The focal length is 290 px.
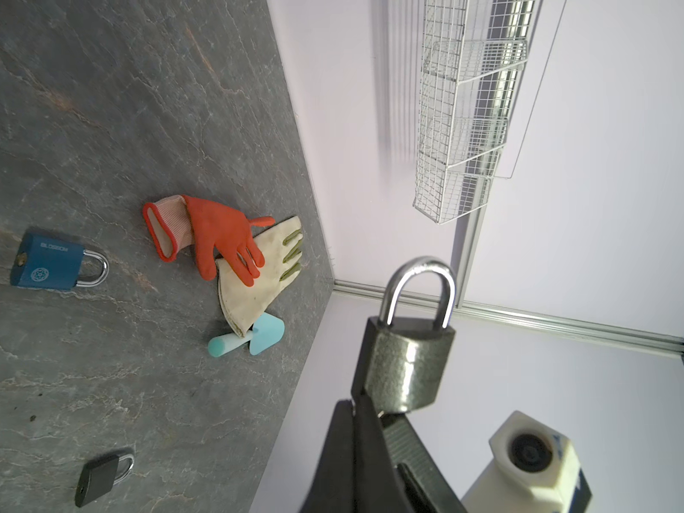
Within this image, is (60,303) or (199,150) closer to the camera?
(60,303)

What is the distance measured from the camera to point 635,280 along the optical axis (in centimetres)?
64.8

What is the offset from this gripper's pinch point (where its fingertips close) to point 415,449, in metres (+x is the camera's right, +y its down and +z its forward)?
(0.025, 0.016, 0.010)

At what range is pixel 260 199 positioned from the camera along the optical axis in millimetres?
507

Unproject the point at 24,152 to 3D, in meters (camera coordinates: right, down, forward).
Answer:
(-0.238, -0.073, 0.221)

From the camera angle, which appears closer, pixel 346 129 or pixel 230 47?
pixel 230 47

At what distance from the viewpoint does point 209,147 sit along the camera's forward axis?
1.264 feet

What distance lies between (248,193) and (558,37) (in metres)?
0.505

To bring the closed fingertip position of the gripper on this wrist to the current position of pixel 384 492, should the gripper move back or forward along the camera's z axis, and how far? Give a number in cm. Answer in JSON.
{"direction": "back", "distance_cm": 3.5}

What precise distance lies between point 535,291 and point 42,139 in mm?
937

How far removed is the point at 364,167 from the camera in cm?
66.2

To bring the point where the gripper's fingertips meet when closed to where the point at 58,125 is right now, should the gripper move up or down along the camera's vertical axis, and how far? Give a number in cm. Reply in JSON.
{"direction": "up", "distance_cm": 14.9}

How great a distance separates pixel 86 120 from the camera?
254 mm

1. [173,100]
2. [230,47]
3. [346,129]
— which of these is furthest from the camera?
[346,129]

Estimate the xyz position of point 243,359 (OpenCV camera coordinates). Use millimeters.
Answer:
(-173, 171, 517)

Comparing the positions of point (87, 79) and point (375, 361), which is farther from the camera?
point (87, 79)

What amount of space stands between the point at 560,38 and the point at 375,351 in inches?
20.97

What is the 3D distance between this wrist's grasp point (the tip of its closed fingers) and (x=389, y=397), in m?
0.017

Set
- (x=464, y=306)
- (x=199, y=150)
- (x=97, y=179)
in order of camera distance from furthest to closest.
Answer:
(x=464, y=306)
(x=199, y=150)
(x=97, y=179)

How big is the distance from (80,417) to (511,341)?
0.910 metres

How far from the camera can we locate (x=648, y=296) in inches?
26.27

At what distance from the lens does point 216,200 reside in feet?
1.343

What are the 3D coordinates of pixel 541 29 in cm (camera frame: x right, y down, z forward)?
(28.2, -30.1, 39.7)

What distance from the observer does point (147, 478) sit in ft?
1.177

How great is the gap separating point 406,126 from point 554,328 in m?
0.681

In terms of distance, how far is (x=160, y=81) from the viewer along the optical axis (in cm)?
31.2

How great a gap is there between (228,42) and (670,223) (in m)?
0.826
